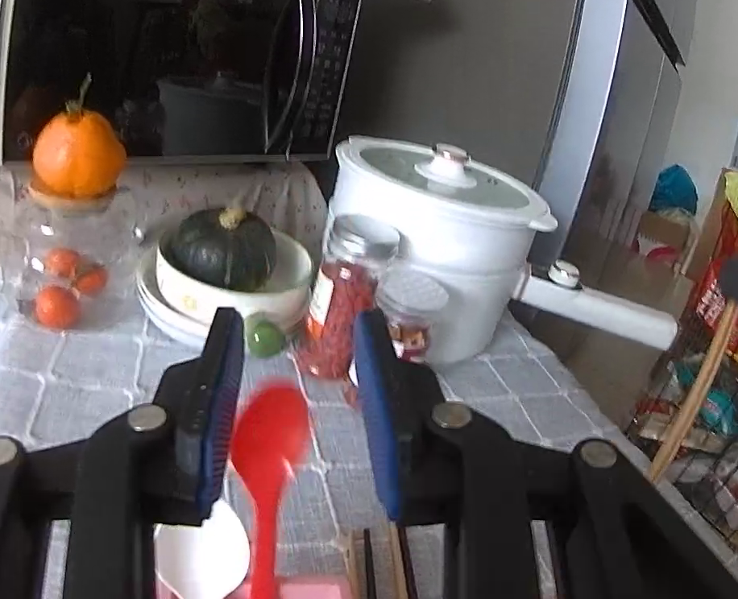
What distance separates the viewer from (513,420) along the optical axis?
458 mm

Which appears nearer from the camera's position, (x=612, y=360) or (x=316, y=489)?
(x=316, y=489)

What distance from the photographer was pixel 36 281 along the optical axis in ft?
1.20

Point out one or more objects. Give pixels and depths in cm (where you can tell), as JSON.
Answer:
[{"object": "glossy red plastic spoon", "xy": [268, 466]}, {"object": "white plastic ladle", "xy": [200, 567], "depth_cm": 15.8}]

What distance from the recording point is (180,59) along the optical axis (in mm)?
451

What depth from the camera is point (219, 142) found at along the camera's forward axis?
1.803ft

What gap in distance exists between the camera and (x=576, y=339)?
116.9 cm

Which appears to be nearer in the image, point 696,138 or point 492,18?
point 492,18

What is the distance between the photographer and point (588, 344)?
4.205 ft

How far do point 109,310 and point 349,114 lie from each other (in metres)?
0.60

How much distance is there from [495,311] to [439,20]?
490 millimetres

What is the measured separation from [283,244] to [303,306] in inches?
3.26

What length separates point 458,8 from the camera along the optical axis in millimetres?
664

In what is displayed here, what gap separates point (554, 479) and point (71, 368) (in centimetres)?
38.3

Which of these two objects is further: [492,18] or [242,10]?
[492,18]

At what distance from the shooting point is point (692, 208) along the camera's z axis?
2.29 m

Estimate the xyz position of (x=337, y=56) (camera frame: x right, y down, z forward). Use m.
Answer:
(-0.037, -0.316, 0.593)

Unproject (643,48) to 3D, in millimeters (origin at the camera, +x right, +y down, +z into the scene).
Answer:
(462, -370, 637)
